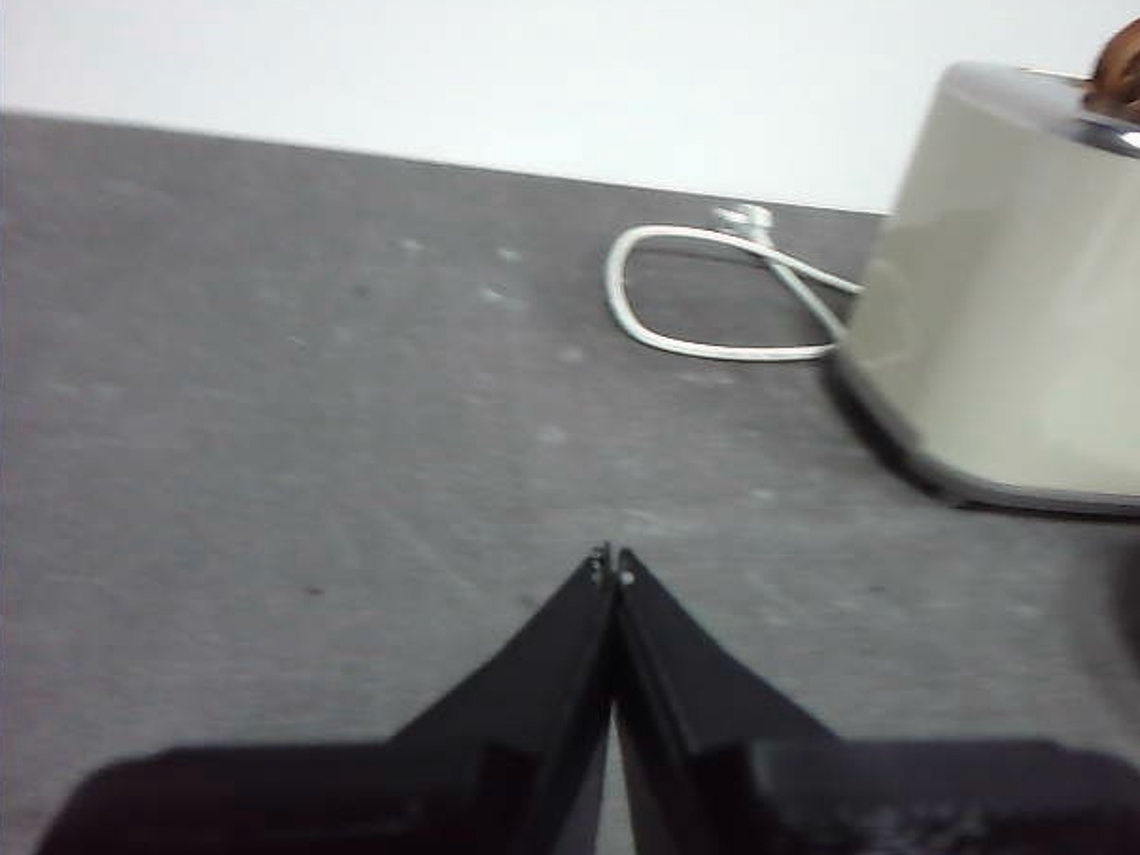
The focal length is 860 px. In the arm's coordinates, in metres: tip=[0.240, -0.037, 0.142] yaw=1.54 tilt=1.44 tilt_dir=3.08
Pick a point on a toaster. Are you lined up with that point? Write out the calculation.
Toaster: pixel (1035, 318)
Spot straight below the gripper: below the picture
Gap right in the picture ≈ 0.185 m
Gap up in the picture ≈ 0.239 m
Picture right, in the arm's axes = (cos(yaw), sin(yaw)) = (cos(1.54), sin(1.54)) = (0.031, 1.000)
Picture up, in the arm's axes = (-sin(yaw), cos(yaw)) = (-1.000, 0.031)
Move = gap right × picture right + gap up × picture up = 0.185 × (0.031, 1.000) + 0.239 × (-1.000, 0.031) = (-0.233, 0.192) m
New position = tip + move = (0.240, -0.037) + (-0.233, 0.192) = (0.007, 0.155) m
Distance to move = √((-0.233)² + 0.192²) = 0.302 m
Lined up (within 0.02 m)? 0.302 ≥ 0.02, so no
